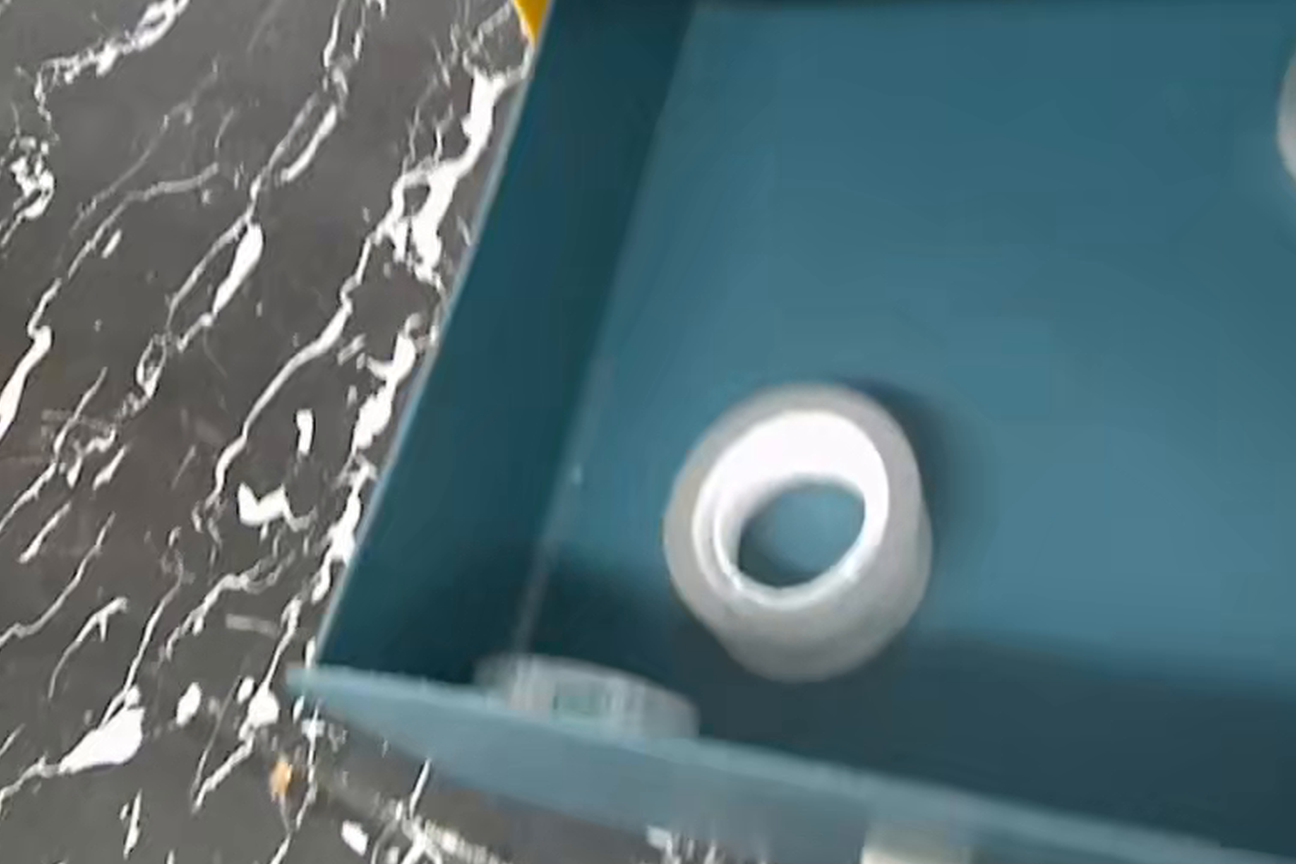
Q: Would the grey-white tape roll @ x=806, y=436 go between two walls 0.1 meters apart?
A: Yes
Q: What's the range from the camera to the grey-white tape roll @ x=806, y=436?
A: Its depth is about 222 millimeters.
